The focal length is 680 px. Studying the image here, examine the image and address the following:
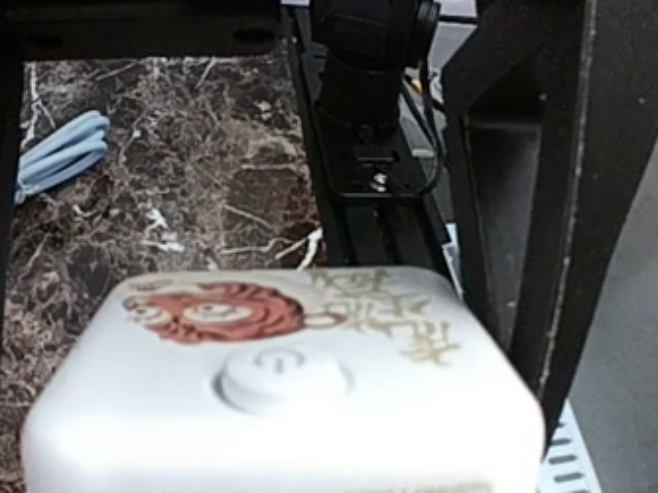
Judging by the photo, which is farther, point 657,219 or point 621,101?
point 657,219

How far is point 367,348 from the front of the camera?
80 millimetres

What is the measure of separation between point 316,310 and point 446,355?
0.070 feet

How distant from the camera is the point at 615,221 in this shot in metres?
0.082

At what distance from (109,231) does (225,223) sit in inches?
3.03

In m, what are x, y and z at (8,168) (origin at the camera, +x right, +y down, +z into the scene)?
(-0.056, -0.013, 0.109)

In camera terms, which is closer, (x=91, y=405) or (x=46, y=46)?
(x=91, y=405)

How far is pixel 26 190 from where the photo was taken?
0.415 metres

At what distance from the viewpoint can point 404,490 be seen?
62 mm

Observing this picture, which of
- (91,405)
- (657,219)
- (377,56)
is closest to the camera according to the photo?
(91,405)

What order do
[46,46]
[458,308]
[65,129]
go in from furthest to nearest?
1. [65,129]
2. [46,46]
3. [458,308]

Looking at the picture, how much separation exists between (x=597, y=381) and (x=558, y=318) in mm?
343

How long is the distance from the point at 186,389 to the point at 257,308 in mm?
25

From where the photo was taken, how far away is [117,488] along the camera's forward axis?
0.198 ft

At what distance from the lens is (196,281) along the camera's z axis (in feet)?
0.340

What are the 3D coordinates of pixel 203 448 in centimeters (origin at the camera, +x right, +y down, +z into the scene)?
(-1.2, 1.9, 6.2)

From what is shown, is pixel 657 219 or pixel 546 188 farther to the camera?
pixel 657 219

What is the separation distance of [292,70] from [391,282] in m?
0.519

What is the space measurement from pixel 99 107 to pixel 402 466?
0.512m

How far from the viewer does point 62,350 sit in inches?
13.96

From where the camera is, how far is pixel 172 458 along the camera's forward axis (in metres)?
0.061

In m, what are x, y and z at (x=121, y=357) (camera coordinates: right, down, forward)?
(-0.024, 0.013, 0.077)

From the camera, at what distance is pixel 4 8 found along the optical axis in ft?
0.342
